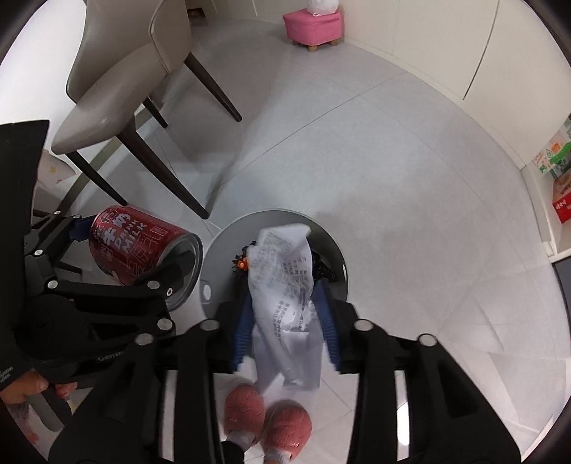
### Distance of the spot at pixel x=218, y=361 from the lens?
0.062 meters.

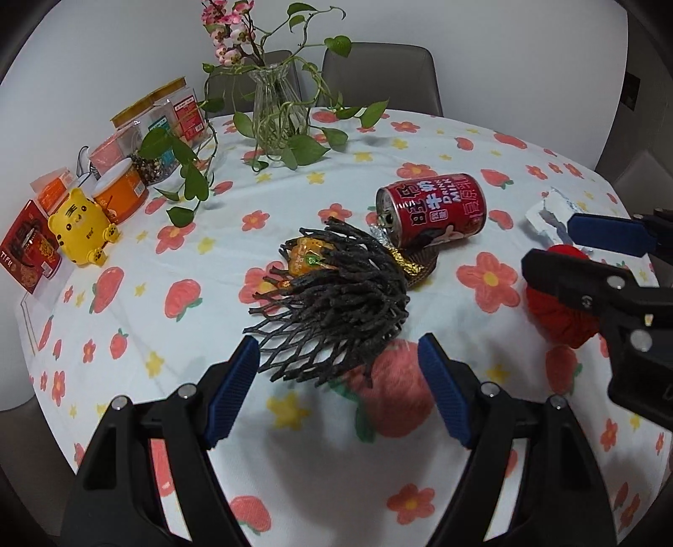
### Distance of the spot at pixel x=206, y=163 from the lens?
0.400 meters.

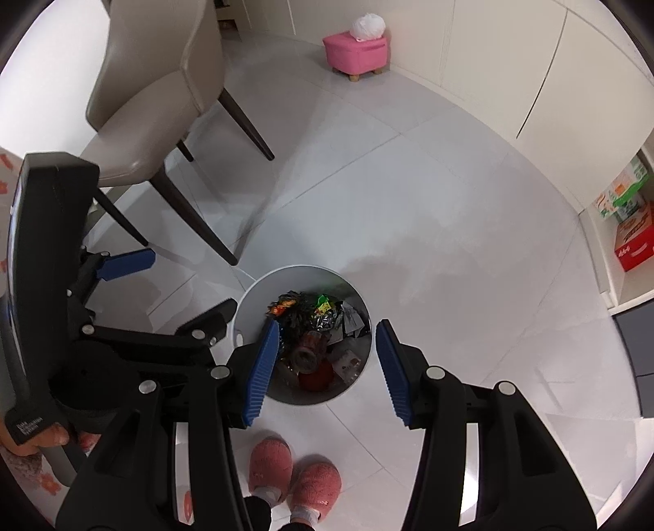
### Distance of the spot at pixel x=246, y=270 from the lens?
0.714 meters.

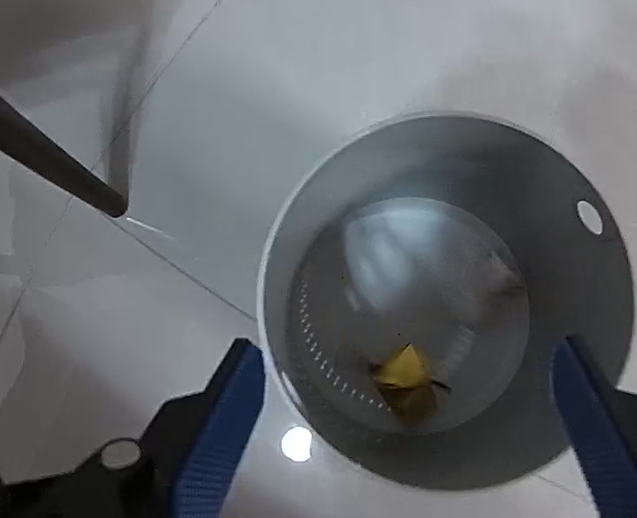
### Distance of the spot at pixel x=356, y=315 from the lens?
0.539 meters.

